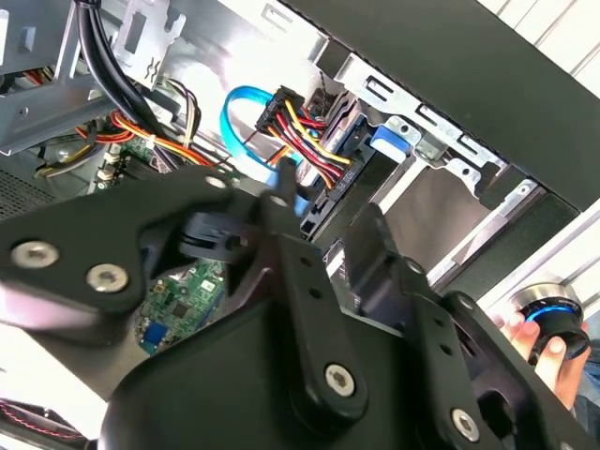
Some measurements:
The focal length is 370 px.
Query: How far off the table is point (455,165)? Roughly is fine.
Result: Measured up from the table, point (455,165) is at 6 inches.
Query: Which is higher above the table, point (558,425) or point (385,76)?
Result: The one that's higher is point (558,425).
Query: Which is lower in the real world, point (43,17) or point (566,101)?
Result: Of point (43,17) and point (566,101), point (43,17) is lower.
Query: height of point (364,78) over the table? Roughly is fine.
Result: Relative to the table, the height of point (364,78) is 7 inches.
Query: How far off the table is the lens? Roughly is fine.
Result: The lens's height over the table is 13 inches.
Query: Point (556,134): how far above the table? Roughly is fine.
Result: Point (556,134) is 7 inches above the table.
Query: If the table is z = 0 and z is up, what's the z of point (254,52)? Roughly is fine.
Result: Relative to the table, the height of point (254,52) is 0 inches.
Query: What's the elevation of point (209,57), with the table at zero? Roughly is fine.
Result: Point (209,57) is 0 inches above the table.
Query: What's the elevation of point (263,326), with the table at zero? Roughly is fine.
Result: Measured up from the table, point (263,326) is at 11 inches.
